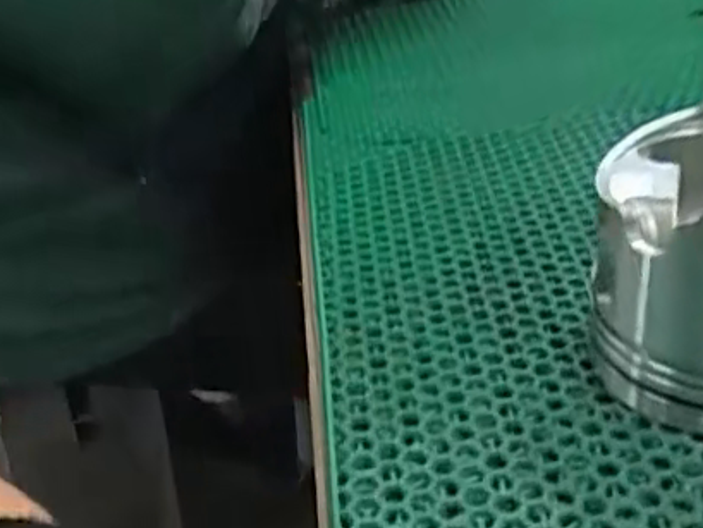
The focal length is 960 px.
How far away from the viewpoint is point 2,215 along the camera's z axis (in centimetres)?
76.7

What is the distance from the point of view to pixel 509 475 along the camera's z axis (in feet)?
1.219

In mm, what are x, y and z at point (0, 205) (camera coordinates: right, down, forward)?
(-267, -45, 755)

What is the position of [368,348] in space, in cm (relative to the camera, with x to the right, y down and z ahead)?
(0.8, 3.9, 44.9)

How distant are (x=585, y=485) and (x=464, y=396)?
71mm

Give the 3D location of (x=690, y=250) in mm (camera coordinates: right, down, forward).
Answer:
(127, -5, 354)

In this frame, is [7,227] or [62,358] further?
[62,358]

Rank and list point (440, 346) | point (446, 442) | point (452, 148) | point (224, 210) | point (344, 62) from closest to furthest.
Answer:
point (446, 442) < point (440, 346) < point (452, 148) < point (344, 62) < point (224, 210)

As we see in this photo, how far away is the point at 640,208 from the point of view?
1.221 feet

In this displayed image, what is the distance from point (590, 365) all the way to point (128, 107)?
19.86 inches

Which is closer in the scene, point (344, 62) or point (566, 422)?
point (566, 422)

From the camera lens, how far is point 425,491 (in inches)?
14.50

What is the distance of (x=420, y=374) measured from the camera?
0.431 metres

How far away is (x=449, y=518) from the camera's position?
14.03 inches

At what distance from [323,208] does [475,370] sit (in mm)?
180

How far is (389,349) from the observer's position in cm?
44.6

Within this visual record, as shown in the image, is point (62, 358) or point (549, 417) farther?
point (62, 358)

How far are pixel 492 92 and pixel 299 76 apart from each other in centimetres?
27.9

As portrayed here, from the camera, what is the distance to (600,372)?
1.372ft

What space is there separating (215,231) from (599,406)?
61.4 centimetres

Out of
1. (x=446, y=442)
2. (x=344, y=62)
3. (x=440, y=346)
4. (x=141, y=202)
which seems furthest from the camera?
(x=141, y=202)

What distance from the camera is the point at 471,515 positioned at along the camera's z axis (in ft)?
1.170

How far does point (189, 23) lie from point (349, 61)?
0.118 metres
